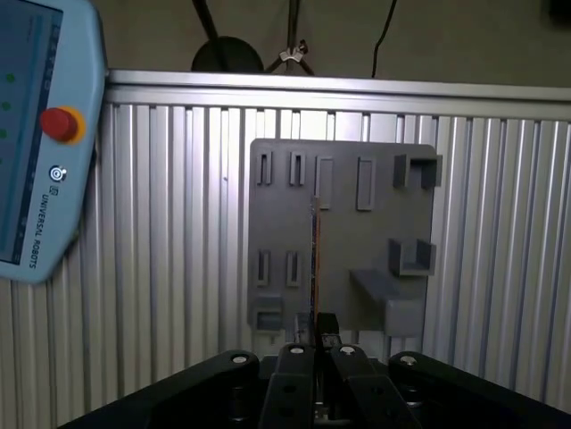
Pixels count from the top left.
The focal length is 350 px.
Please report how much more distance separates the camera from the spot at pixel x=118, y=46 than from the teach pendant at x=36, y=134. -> 34.7in
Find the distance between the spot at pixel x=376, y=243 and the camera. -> 15.8in
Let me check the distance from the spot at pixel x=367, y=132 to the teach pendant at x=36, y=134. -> 13.6in
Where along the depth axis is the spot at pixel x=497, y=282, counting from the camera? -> 16.4in
